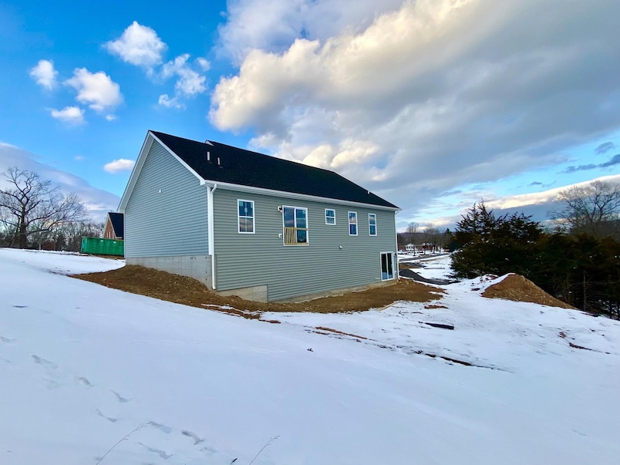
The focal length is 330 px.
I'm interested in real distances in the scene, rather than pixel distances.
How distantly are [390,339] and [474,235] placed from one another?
19.1 m

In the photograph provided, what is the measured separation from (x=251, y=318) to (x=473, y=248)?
19.5 metres

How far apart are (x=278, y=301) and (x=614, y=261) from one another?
18103 millimetres

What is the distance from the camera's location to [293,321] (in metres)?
8.32

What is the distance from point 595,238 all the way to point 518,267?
4.09 m

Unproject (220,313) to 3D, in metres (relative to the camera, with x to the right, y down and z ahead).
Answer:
(-2.23, 2.00, 8.02)

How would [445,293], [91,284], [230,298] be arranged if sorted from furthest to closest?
[445,293], [230,298], [91,284]

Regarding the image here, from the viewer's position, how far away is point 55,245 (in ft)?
121

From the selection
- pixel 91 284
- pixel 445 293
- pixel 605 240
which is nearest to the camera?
pixel 91 284

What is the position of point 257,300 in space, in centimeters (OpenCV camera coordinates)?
(-204, 255, 1228)

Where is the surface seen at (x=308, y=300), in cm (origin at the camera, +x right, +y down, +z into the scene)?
(-11, 295, 1429)

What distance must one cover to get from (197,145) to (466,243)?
1922cm

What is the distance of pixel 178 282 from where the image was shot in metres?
11.4

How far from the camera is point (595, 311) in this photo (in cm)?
1892

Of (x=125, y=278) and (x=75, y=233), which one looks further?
(x=75, y=233)

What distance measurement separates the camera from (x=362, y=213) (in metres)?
18.1

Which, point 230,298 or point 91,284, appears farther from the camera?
point 230,298

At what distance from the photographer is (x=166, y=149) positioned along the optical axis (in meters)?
12.6

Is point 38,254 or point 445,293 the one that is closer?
point 445,293

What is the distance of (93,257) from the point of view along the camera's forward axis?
21.6 meters

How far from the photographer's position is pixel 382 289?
17174mm

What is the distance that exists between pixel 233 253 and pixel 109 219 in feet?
100

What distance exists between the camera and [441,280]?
1100 inches
